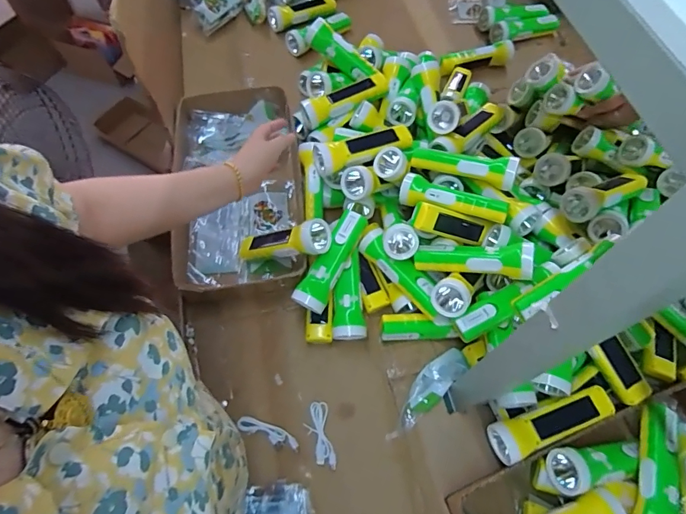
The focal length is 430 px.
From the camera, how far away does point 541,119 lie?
83.4 centimetres

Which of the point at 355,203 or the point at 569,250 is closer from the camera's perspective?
the point at 569,250

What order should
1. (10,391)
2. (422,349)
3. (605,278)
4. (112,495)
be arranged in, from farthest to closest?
(422,349) > (605,278) > (112,495) > (10,391)

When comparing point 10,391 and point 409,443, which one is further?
point 409,443

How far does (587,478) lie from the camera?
0.552 meters

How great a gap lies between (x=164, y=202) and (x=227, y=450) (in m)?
0.324

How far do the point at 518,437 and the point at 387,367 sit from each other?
210 mm

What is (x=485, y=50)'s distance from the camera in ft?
3.320

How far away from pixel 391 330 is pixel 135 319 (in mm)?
437

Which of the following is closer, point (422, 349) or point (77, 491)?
point (77, 491)

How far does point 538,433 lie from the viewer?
1.903 feet

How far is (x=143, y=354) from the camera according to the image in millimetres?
306

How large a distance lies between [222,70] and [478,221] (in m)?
0.791

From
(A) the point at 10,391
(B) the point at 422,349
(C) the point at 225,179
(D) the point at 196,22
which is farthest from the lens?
(D) the point at 196,22

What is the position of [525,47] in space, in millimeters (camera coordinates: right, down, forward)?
(468, -540, 1106)

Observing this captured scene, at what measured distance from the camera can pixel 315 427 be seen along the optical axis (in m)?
0.645

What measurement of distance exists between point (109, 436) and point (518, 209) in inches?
24.61

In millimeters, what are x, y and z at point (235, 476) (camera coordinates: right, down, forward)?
(-95, 193, 379)

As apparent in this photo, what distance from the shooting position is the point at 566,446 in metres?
0.572

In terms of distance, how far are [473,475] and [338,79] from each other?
73.3 centimetres

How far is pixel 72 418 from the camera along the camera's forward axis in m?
0.239

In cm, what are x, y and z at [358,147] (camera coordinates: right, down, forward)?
(2.7, -18.6, 73.2)

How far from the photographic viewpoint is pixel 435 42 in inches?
45.21
